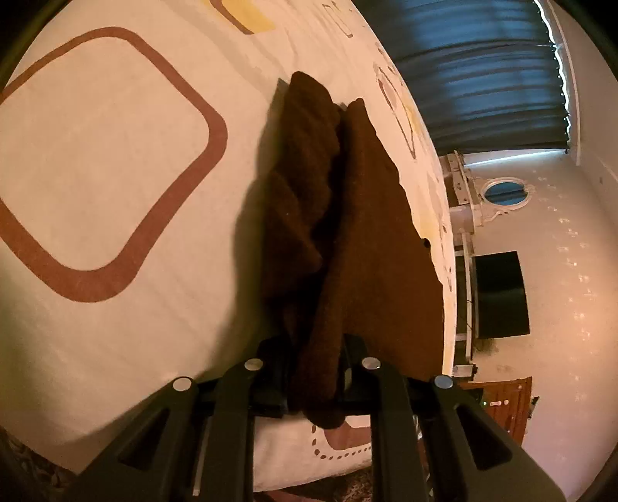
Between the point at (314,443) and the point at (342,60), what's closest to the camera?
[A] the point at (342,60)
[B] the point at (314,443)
B
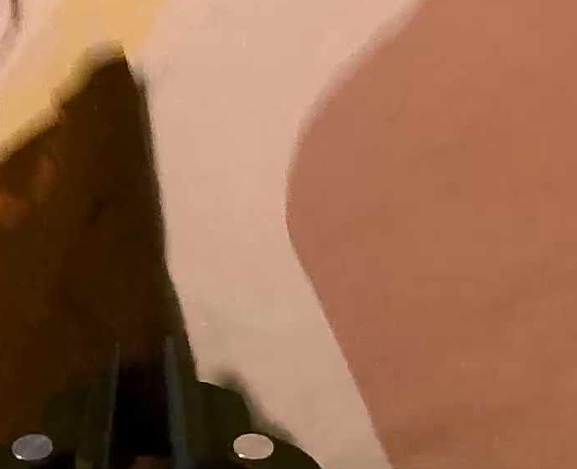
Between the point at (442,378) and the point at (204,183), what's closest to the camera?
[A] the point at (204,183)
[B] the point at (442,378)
B
